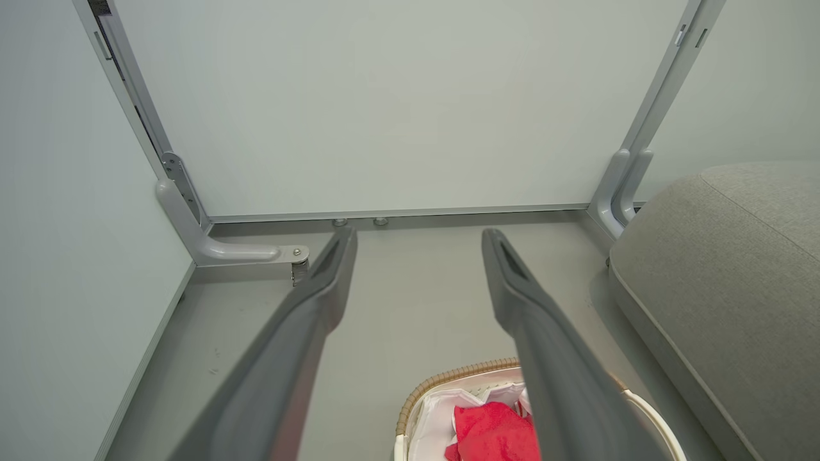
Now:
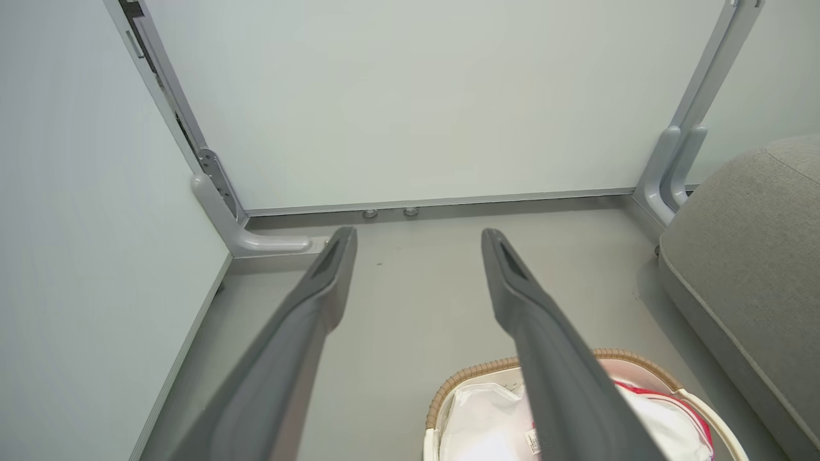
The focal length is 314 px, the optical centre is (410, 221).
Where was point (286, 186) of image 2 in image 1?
[254, 192]
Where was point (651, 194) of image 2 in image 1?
[603, 210]
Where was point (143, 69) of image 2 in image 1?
[109, 69]
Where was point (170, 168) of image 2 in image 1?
[134, 173]
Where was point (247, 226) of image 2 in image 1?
[211, 234]
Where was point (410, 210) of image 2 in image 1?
[380, 220]
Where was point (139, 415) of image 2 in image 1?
[97, 433]
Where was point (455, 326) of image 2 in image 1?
[422, 335]
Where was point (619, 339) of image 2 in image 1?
hidden
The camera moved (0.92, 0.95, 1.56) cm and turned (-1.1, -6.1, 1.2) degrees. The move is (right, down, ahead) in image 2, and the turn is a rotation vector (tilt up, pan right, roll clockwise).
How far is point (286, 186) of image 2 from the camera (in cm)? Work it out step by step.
Match in image 1: (254, 192)
Lens distortion: small
Without the rotation = (254, 192) rotated by (1.1, 6.1, -1.2) degrees = (293, 190)
Disparity in x = 293 - 286 = 7 px, too small to triangulate
Depth by eye ≈ 66.8 cm
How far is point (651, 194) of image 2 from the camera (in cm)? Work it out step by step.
Match in image 1: (603, 210)
Lens distortion: small
Without the rotation = (603, 210) rotated by (1.1, 6.1, -1.2) degrees = (652, 198)
Disparity in y = 198 - 194 = 4 px, too small to triangulate
Depth by eye ≈ 71.5 cm
